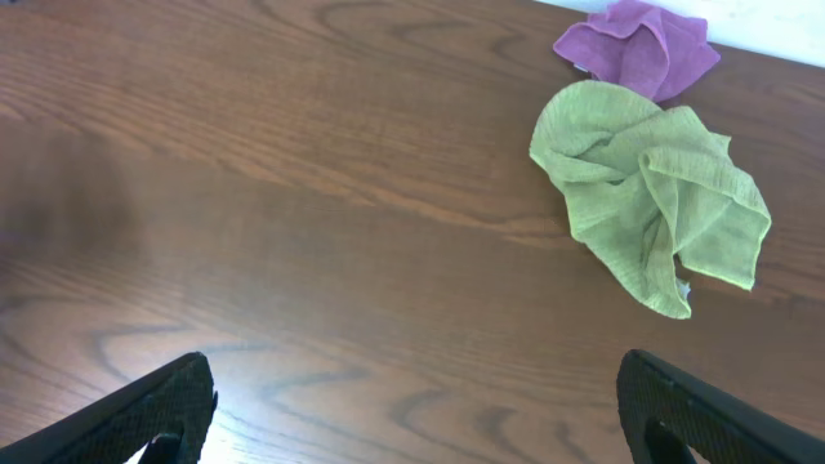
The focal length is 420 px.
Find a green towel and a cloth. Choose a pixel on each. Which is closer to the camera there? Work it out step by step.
Green towel: pixel (663, 200), depth ~ 43.1 cm
Cloth: pixel (640, 45), depth ~ 51.7 cm
Comparison: 43.1 < 51.7
Closer to the camera: green towel
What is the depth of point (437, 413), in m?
0.438
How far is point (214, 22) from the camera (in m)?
0.550
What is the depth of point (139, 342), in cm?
44.4
